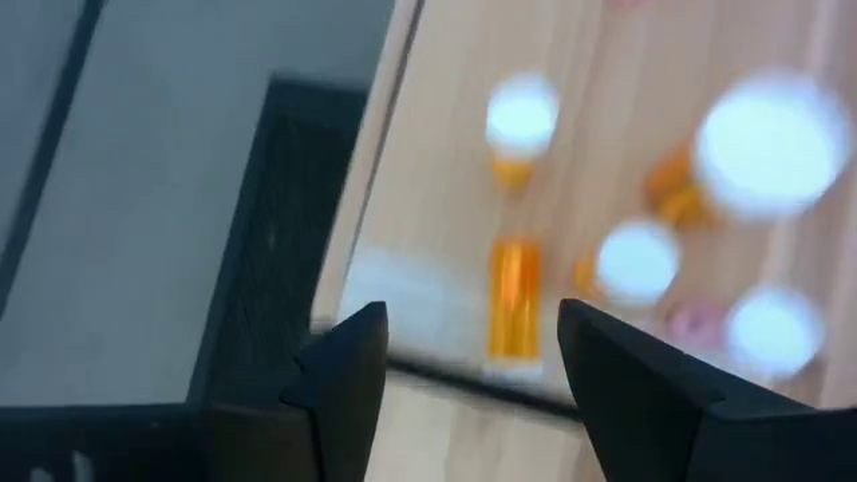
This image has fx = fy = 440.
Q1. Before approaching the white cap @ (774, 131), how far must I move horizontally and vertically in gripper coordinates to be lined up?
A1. 109 mm to the right, 41 mm up.

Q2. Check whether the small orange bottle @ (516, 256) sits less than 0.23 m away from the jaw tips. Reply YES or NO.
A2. YES.

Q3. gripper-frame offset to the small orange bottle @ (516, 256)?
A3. 30 mm to the right, 22 mm down, 100 mm forward.

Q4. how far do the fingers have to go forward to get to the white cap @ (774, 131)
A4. Around 59 mm.

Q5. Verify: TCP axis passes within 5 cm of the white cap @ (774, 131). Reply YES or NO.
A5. NO.

